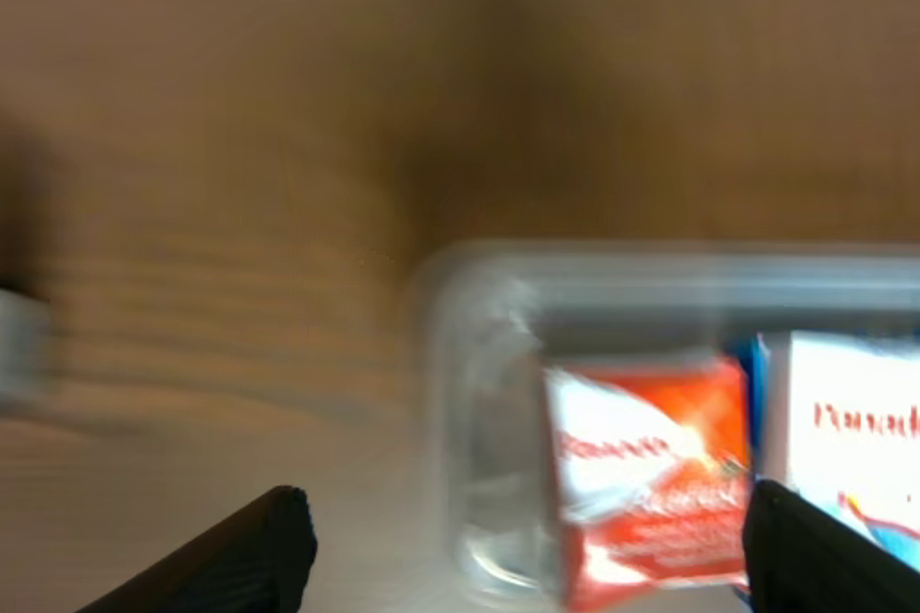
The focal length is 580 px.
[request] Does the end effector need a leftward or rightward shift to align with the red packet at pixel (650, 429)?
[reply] Relative to the gripper, the red packet at pixel (650, 429) is on the right.
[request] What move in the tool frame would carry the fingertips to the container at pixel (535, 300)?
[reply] Using the gripper's own axes, the move from the fingertips to the container at pixel (535, 300) is 9 mm to the right, 32 mm down and 150 mm forward.
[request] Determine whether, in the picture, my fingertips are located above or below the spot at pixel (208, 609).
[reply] In the picture, the fingertips are above the spot at pixel (208, 609).
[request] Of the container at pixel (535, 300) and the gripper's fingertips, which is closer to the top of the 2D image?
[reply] The container at pixel (535, 300) is closer to the top edge than the gripper's fingertips.
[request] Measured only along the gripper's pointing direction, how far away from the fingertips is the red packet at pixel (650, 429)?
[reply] Along the gripper's pointing direction, the red packet at pixel (650, 429) lies ahead of the fingertips by 94 mm.
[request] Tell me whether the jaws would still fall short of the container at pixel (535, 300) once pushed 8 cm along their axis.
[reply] yes
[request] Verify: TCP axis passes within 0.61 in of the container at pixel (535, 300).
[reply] no
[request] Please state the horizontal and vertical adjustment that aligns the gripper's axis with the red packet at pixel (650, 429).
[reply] In the end effector's frame, pointing the fingers straight at the red packet at pixel (650, 429) calls for a shift of 48 mm to the right and 56 mm down.
